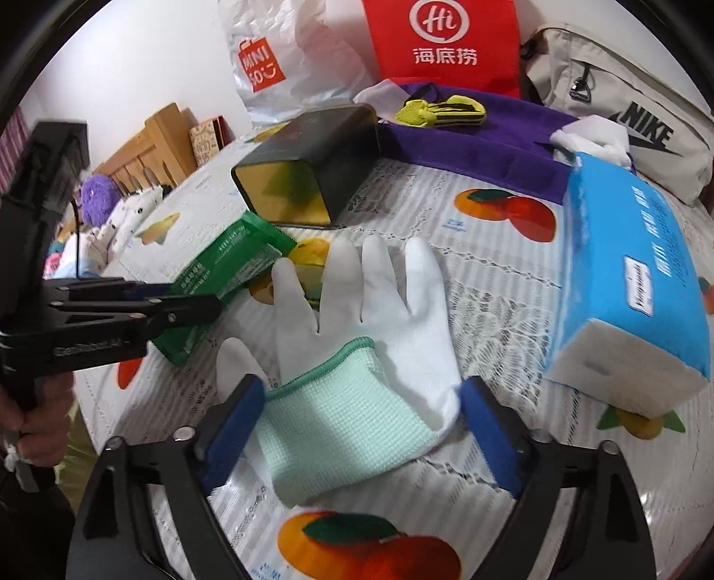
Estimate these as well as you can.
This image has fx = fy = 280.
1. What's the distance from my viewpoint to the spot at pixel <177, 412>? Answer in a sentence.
From where the picture was taken, the spot at pixel <177, 412> is about 5.2 in away.
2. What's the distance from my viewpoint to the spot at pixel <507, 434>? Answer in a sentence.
From where the picture was taken, the spot at pixel <507, 434> is about 2.7 in away.
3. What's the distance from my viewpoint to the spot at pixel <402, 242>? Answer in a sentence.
From where the picture was taken, the spot at pixel <402, 242> is about 7.0 in away.
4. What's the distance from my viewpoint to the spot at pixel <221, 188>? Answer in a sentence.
From where the picture was taken, the spot at pixel <221, 188> is about 11.6 in away.
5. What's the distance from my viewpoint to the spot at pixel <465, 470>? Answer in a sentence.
From where the picture was taken, the spot at pixel <465, 470> is about 3.8 in away.
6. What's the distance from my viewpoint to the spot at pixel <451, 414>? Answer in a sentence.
From where the picture was taken, the spot at pixel <451, 414> is about 4.1 in away.
